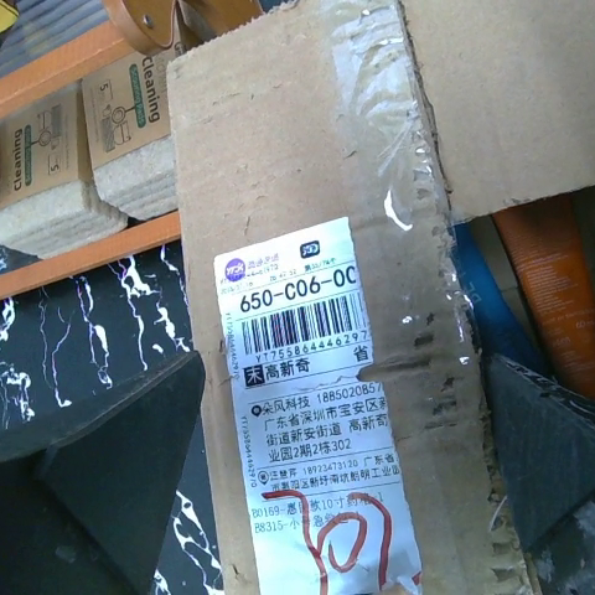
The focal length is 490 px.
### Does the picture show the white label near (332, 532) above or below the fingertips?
below

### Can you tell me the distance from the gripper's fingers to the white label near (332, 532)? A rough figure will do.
48 mm

